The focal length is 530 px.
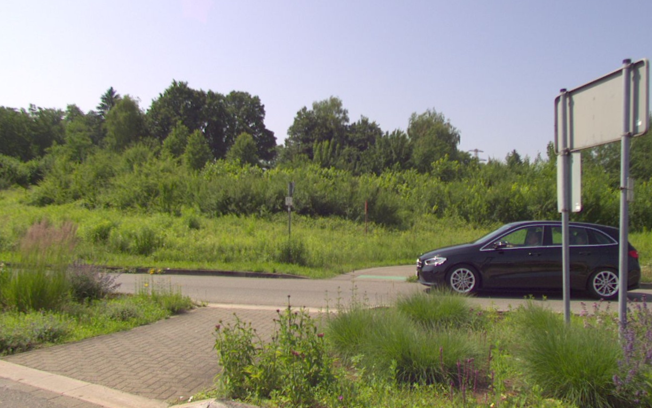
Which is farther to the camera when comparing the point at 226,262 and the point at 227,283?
the point at 226,262

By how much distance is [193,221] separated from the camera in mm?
23099

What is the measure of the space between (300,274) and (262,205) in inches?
547

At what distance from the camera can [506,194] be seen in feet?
95.4

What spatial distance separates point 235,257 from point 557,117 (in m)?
11.6

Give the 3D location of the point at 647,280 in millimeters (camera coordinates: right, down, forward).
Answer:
(6157, 1424, 10074)

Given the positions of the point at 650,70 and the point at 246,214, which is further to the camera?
the point at 246,214

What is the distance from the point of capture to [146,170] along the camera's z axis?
32.4 meters

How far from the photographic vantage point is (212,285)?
474 inches

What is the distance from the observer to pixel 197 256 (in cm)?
1688

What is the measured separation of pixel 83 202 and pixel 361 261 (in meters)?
21.2

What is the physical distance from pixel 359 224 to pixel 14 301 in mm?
20172

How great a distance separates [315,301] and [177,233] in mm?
12500

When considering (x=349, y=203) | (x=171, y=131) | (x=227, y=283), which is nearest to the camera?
(x=227, y=283)

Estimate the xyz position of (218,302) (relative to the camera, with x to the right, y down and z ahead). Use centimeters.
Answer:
(-190, 168, 935)

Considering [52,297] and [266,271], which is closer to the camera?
[52,297]

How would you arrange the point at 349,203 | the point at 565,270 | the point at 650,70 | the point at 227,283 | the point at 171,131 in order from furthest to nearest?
the point at 171,131
the point at 349,203
the point at 227,283
the point at 565,270
the point at 650,70

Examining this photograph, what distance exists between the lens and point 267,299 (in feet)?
32.5

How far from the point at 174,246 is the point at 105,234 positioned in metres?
3.11

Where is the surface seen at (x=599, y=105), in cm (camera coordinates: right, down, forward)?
(322, -113, 626)

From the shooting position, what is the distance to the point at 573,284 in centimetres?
666

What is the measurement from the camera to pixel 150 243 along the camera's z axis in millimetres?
18108

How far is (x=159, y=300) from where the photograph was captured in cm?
858
